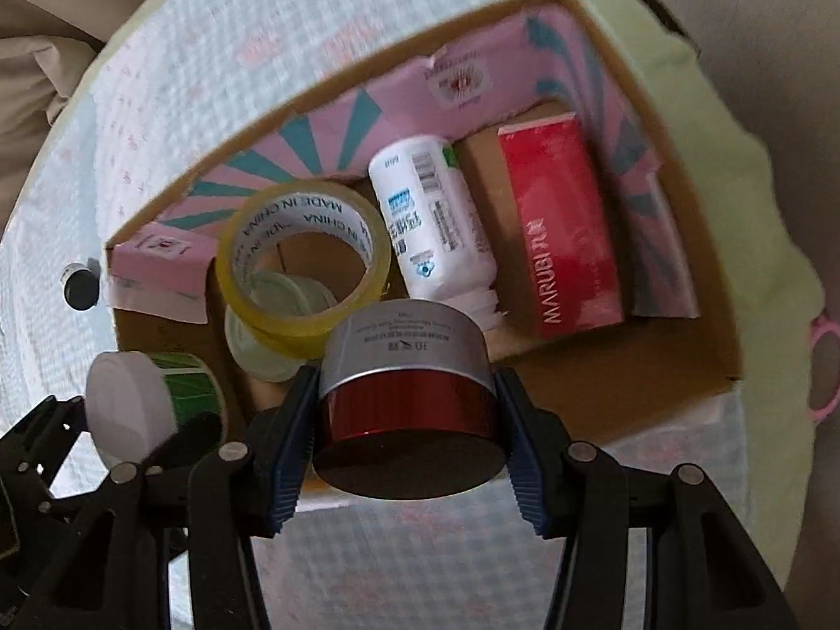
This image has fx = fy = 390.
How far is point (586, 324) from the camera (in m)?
0.165
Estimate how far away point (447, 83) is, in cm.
15.7
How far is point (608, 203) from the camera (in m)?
0.176
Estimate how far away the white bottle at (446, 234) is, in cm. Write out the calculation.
Real size ≈ 4.5 cm
Edges: (395, 251), (480, 223)
Size in pixels = √((480 − 395)² + (251 − 223)²) = 89 px
Depth = focal length × real size ÷ size in pixels = 390 × 4.5 ÷ 89 = 19.7 cm
